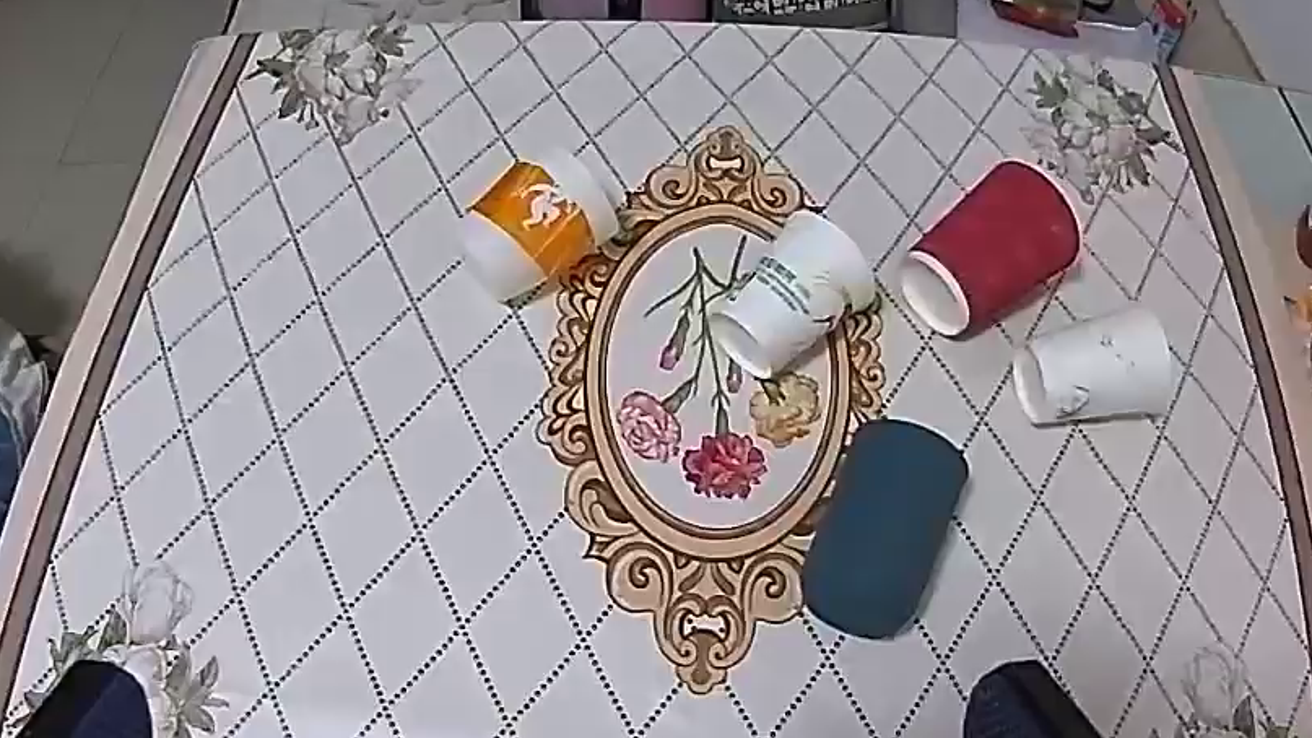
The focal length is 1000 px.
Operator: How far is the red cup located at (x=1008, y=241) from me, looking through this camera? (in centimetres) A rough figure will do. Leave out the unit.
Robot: 57
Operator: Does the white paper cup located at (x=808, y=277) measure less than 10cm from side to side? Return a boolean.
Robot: True
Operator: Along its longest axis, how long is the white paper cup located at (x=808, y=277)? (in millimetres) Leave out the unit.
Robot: 106
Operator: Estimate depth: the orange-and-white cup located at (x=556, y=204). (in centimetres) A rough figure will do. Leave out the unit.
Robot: 60
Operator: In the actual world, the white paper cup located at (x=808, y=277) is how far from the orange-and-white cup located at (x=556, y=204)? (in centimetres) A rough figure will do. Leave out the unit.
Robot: 16
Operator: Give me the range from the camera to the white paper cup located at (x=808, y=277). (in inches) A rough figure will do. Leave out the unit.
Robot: 22
